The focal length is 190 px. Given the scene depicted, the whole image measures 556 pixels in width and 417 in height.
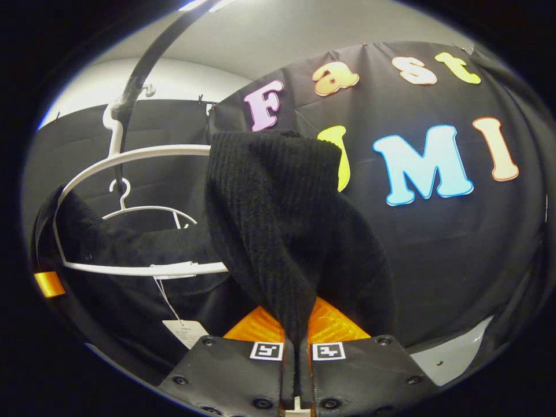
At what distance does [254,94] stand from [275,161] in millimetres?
1046

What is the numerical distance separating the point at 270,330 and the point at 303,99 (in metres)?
0.934

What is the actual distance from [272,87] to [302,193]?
1016 millimetres

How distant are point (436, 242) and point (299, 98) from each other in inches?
36.25

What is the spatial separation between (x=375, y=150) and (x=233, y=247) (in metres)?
0.674

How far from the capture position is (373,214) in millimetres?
612

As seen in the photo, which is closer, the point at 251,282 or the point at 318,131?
the point at 251,282

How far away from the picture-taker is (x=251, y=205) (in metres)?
0.085

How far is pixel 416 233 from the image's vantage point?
0.513 metres

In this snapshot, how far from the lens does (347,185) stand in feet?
2.181

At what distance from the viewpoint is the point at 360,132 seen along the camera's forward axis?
1.991 ft

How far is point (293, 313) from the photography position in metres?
0.084

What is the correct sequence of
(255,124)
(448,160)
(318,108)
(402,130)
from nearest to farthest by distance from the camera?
(448,160) → (402,130) → (318,108) → (255,124)

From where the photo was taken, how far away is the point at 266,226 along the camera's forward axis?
0.086 m

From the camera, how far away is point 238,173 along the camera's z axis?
8.4cm

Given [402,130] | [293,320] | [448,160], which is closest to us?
[293,320]

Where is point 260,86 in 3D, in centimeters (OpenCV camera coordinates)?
(-12.3, -78.9, 83.4)

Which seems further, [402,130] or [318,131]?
[318,131]

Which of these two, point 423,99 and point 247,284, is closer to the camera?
point 247,284

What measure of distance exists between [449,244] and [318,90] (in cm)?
91.6

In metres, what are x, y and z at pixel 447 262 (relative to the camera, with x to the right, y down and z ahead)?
(0.611, 0.221, 0.433)

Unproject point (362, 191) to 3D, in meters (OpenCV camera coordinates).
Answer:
(0.312, -0.071, 0.631)

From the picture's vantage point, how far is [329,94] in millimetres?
656
